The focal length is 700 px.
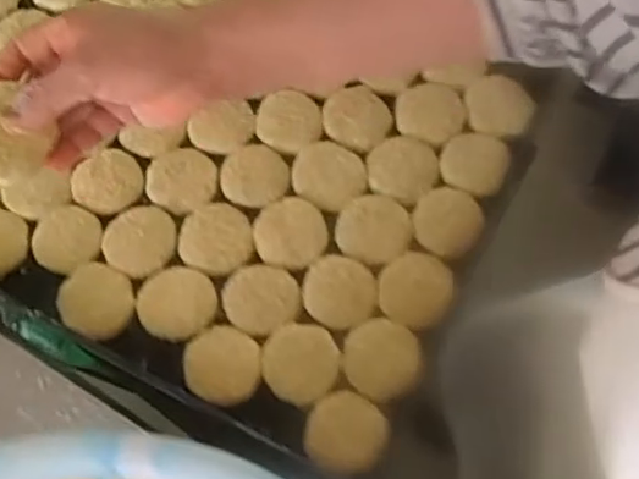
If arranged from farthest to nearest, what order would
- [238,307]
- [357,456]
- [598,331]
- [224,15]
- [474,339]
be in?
[474,339], [238,307], [357,456], [224,15], [598,331]

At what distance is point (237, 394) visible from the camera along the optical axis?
20.73 inches

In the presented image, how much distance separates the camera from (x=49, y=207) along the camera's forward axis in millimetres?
588

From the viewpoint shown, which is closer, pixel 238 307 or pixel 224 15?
pixel 224 15

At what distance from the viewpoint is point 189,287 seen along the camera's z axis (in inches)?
21.92

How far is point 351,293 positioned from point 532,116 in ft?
0.70

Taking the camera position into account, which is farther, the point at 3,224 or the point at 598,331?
the point at 3,224

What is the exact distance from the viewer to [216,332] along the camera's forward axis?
54.4cm

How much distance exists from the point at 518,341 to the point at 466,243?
98 millimetres

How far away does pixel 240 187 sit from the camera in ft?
1.92

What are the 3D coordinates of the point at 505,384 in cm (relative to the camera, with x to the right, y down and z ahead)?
(15.7, 12.0, 60.2)

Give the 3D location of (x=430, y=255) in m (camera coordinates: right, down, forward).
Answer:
(0.088, 0.012, 0.555)

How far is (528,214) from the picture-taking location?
3.694 ft

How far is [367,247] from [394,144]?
95mm

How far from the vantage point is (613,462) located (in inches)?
12.78

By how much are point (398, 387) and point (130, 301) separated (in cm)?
21.9

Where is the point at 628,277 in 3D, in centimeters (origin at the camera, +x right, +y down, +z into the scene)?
(14.2, 1.7, 32.5)

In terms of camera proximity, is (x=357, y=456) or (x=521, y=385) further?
(x=521, y=385)

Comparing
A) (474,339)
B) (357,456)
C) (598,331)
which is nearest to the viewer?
(598,331)

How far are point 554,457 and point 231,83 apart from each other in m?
0.36

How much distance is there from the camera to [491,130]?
58.9 centimetres

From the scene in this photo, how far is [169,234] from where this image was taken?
57.1cm

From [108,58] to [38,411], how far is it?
263 mm
